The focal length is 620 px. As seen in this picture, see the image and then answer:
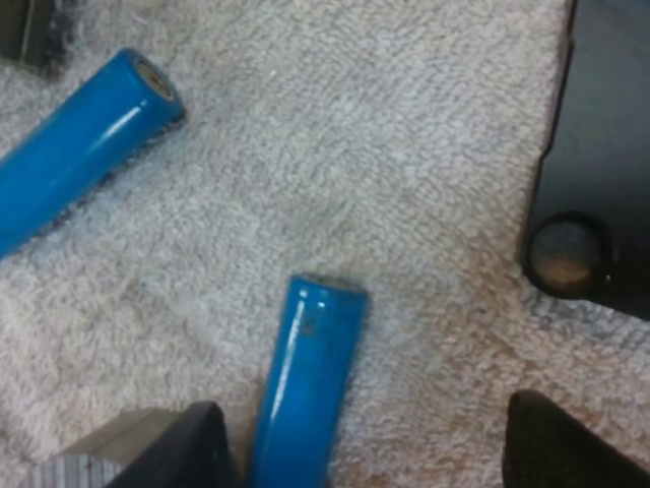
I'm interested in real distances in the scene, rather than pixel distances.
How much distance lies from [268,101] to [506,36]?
54 mm

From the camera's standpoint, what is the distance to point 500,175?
0.133 m

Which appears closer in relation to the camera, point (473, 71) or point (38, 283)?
point (473, 71)

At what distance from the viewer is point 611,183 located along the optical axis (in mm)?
117

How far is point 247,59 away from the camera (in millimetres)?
145

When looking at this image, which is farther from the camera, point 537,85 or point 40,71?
point 40,71

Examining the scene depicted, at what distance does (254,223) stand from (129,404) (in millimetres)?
58

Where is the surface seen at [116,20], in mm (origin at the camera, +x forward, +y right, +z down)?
(152, -54, -57)

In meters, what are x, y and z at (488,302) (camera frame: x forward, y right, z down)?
(0.136, 0.033, 0.010)

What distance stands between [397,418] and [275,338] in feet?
0.113

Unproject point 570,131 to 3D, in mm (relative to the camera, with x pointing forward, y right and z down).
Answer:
(118, 44, -23)

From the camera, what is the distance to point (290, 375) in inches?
5.22

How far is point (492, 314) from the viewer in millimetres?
136

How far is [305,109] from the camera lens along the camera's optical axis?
14.2 centimetres

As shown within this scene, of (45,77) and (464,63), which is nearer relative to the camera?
(464,63)

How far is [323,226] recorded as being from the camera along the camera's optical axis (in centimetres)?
14.4

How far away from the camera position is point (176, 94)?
0.486 feet

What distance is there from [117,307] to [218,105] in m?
0.057

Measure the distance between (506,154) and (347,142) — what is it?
0.035 metres

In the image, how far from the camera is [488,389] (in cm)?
13.8

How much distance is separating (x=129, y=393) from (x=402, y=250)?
0.263ft
